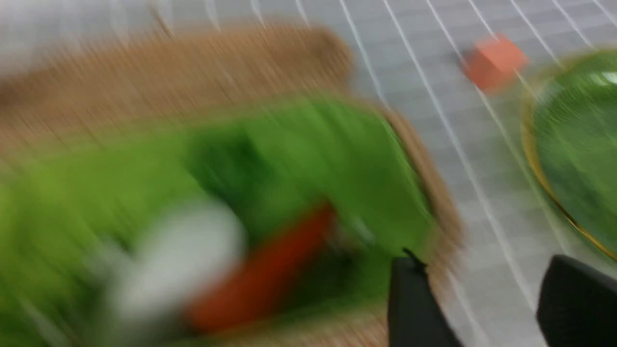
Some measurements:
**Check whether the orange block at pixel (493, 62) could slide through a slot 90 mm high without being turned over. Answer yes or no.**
yes

